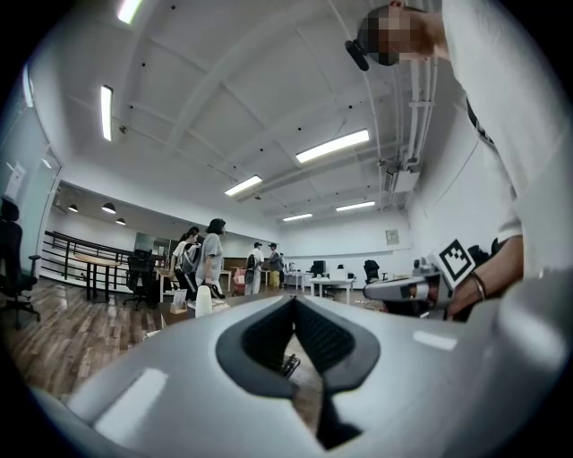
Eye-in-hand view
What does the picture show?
A fisheye view over a gripper's dark jaws shows a large white room with several people, tables, chairs and ceiling lights.
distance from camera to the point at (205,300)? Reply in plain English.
The camera sees the point at (205,300) at a depth of 0.49 m.
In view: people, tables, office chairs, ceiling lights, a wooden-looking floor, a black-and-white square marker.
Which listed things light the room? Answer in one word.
Lights
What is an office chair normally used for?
It is normally used for sitting on, often while working at a desk.
